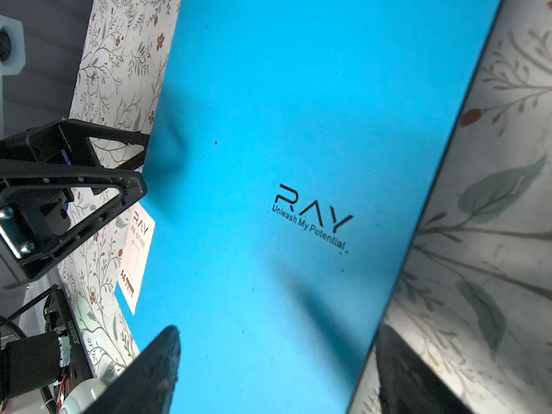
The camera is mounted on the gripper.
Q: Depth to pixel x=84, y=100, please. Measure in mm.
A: 430 millimeters
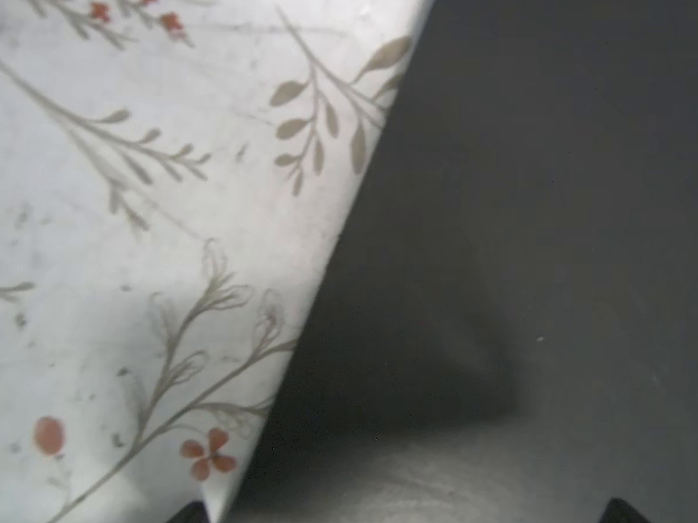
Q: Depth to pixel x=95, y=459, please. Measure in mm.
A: 96 millimeters
